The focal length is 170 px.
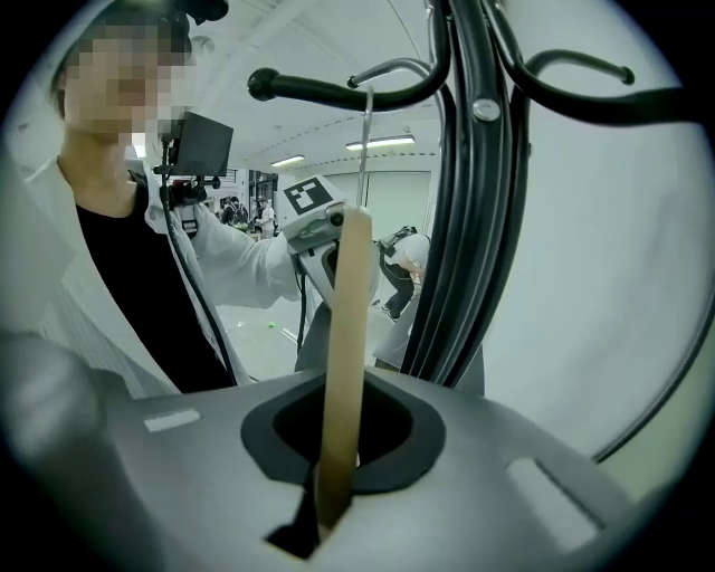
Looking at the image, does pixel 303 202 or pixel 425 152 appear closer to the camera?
pixel 303 202

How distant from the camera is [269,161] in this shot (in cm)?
391.9

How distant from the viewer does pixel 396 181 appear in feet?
13.050

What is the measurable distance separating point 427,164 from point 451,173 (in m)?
4.606

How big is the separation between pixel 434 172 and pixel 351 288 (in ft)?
14.983

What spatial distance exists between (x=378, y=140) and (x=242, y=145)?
10.316ft

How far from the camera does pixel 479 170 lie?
0.064 meters

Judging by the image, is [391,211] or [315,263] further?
[391,211]

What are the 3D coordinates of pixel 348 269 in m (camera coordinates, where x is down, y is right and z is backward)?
(-0.007, -0.005, -0.089)

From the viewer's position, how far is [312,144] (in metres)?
3.085

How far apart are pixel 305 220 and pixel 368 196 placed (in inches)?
196.55

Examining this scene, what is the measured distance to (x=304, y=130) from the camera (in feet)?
8.081

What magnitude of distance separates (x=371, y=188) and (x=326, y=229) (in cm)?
496.4

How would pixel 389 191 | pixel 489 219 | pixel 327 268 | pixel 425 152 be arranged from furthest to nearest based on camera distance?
pixel 389 191 → pixel 425 152 → pixel 327 268 → pixel 489 219

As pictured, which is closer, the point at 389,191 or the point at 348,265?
the point at 348,265

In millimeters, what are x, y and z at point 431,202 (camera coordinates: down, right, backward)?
(-1926, 1783, -3603)

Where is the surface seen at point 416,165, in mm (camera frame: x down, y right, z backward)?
(-2878, 1448, -3512)

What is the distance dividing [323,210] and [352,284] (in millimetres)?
151

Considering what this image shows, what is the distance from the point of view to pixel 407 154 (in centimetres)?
346.3

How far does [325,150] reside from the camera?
133.77 inches

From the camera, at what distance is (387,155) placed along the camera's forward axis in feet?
12.338

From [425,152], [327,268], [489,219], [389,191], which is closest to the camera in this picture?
[489,219]

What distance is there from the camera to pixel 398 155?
11.942ft
